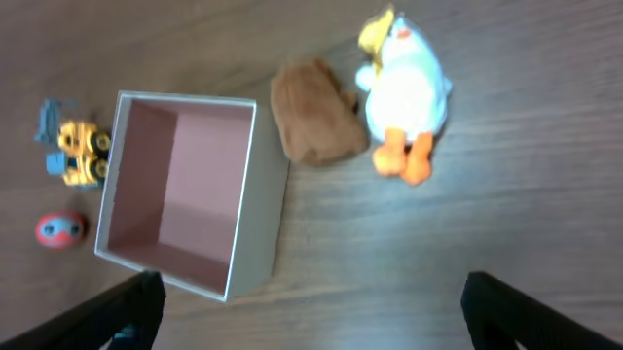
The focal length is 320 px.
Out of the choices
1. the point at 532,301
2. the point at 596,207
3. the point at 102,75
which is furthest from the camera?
the point at 102,75

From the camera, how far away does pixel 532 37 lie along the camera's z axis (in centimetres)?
30.1

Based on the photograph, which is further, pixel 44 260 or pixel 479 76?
pixel 44 260

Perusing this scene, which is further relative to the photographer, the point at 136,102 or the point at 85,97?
the point at 85,97

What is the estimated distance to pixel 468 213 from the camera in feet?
1.013

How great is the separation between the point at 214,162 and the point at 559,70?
39.2cm

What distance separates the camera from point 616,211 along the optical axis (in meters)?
0.268

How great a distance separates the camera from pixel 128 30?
0.511m

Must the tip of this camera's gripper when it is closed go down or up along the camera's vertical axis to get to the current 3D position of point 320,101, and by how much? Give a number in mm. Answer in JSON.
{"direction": "up", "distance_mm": 103}

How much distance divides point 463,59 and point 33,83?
73.8 centimetres

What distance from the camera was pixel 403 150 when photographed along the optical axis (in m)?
0.297

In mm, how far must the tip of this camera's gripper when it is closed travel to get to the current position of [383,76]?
239

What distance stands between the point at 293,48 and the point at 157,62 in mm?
230

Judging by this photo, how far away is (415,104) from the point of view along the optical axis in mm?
272

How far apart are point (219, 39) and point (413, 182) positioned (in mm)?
327

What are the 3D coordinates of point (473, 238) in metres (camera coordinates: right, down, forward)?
(0.160, 0.063, 0.305)

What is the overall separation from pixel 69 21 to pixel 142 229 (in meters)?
0.438

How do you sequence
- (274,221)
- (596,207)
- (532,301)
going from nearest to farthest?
(532,301) → (596,207) → (274,221)

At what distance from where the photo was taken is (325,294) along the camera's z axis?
355 millimetres

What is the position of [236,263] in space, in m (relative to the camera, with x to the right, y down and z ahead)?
(-0.069, 0.086, 0.302)

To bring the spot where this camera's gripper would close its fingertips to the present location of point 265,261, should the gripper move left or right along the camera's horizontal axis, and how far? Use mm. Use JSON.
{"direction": "left", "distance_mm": 49}

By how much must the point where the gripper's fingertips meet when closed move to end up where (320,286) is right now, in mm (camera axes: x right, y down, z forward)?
(14, 93, 263)

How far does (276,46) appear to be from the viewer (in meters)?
0.405

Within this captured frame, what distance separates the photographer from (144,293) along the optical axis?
8.5 cm

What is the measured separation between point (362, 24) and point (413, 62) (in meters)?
0.116

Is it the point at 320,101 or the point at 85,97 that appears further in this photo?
the point at 85,97

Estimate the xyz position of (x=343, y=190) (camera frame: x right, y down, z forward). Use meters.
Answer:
(0.039, 0.018, 0.357)
